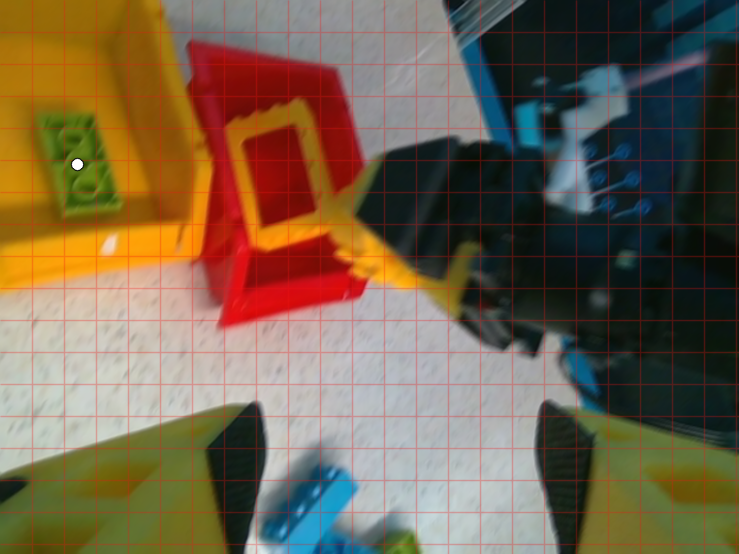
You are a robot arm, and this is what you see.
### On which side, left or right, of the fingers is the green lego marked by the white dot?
left

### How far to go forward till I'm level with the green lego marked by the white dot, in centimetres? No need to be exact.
22

